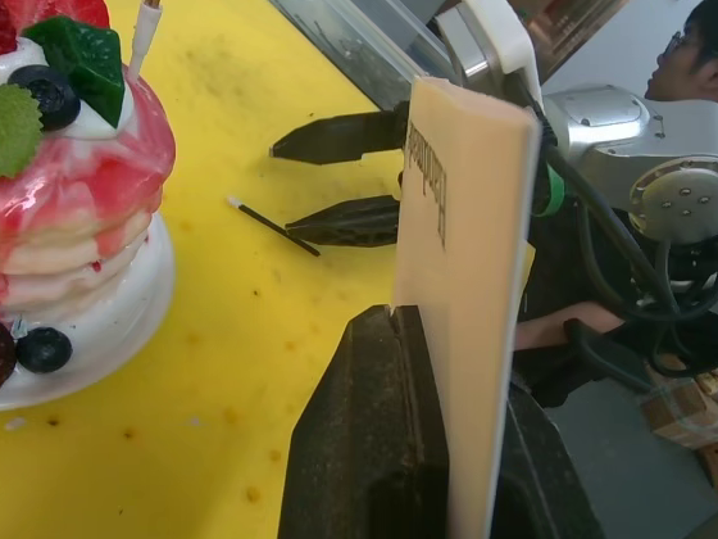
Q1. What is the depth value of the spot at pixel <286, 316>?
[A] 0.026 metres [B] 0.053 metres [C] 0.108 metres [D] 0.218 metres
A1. D

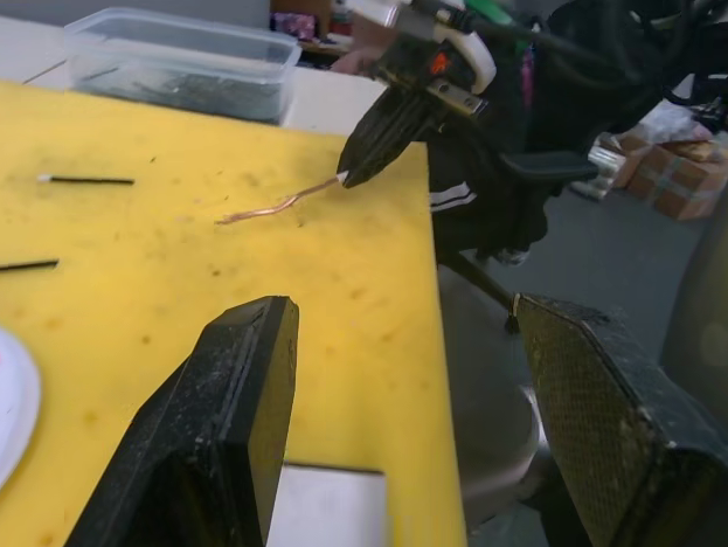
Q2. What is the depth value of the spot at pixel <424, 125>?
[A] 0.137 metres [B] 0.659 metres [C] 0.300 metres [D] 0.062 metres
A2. C

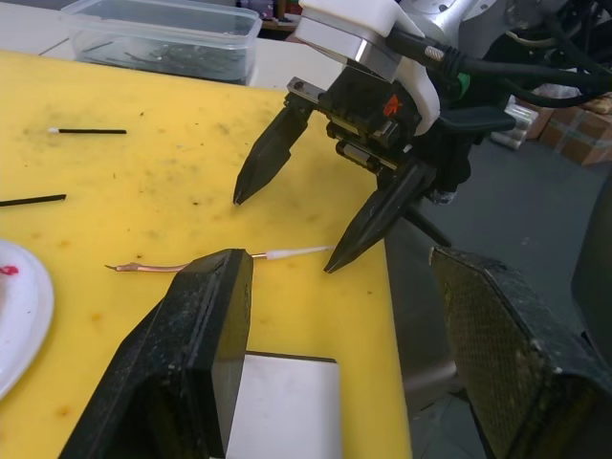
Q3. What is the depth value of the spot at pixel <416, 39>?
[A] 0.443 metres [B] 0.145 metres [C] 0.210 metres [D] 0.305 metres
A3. B

